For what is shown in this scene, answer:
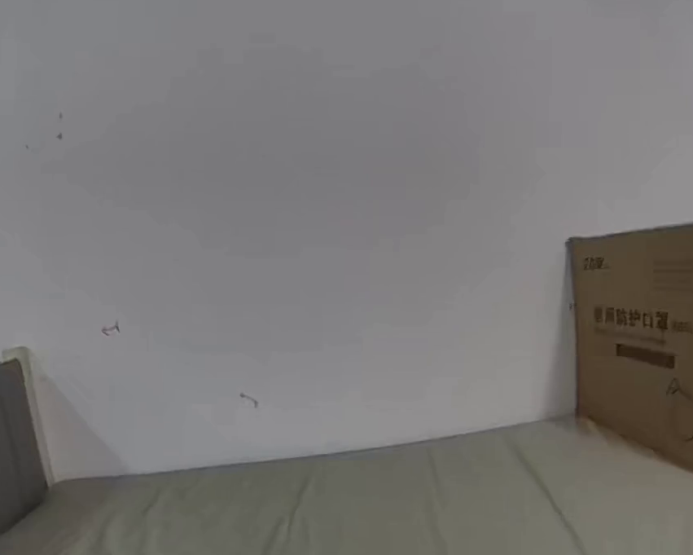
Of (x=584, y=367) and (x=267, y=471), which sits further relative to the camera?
(x=584, y=367)

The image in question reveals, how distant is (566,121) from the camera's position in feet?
4.103

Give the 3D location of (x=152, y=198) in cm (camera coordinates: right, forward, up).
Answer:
(-47.6, 109.1, 21.1)

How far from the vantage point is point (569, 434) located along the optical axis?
106.3cm

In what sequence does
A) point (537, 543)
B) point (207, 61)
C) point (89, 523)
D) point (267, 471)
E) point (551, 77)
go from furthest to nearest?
point (551, 77)
point (207, 61)
point (267, 471)
point (89, 523)
point (537, 543)

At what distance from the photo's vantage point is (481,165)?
1215 millimetres

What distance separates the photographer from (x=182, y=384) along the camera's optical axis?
3.558 feet

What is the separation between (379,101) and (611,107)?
0.746 meters

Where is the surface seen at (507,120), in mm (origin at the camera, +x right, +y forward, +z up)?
(454, 1228, 446)

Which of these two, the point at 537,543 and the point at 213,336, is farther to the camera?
the point at 213,336

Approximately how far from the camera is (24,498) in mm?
813

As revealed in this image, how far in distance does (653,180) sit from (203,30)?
1390 millimetres

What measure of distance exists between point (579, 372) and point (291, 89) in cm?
109.8

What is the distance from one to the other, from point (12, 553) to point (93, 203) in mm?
853

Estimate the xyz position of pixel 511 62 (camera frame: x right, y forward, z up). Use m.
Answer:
(0.488, 1.233, 0.632)

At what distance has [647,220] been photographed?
4.217ft

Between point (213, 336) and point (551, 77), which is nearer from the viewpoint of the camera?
point (213, 336)

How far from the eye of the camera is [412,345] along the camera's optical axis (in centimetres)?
117.6

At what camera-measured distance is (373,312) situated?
3.816ft

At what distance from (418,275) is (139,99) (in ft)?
2.808

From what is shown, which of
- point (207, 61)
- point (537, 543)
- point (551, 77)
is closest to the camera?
point (537, 543)

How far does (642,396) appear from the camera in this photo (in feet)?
3.114

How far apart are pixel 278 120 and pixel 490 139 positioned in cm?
56.5
